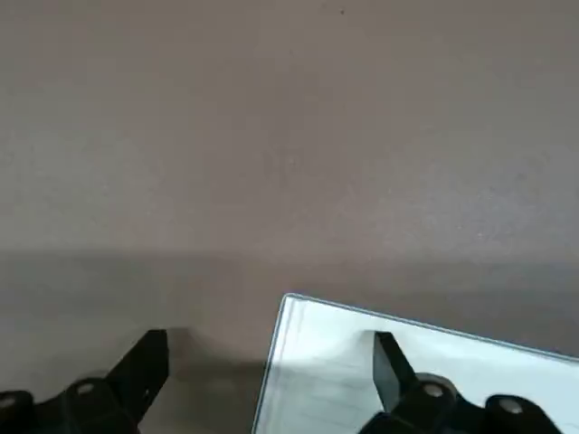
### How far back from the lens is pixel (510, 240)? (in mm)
155mm

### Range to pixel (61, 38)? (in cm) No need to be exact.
16cm

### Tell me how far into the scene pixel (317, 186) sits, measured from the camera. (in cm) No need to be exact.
16cm

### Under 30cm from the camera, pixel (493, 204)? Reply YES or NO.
YES

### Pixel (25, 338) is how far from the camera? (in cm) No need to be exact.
15cm

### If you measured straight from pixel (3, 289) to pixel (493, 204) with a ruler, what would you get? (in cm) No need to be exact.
22cm

